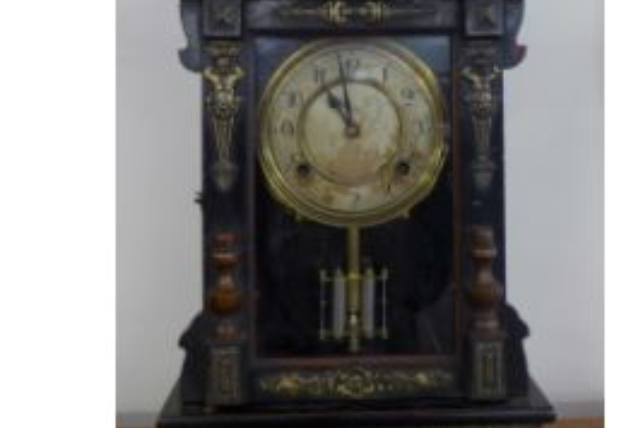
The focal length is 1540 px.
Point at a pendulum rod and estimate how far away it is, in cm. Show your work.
Position in the image: (355, 287)
Endpoints: (352, 227), (355, 352)
Apparent size = √((355 - 352)² + (352 - 227)²) = 125 px
Actual size ≈ 9.8 cm
Distance from the camera = focal length · actual size / apparent size = 1540 · 9.8 / 125 = 120.7 cm
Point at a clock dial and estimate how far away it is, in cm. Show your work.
Position in the image: (352, 131)
Endpoints: (282, 203), (422, 63)
Apparent size = √((422 - 282)² + (203 - 63)²) = 198 px
Actual size ≈ 15.1 cm
Distance from the camera = focal length · actual size / apparent size = 1540 · 15.1 / 198 = 117.4 cm
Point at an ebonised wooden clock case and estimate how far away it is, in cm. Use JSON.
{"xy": [350, 152], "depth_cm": 118.3}
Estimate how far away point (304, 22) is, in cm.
117.0
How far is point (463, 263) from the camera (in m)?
1.178
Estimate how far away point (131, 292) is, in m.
1.426
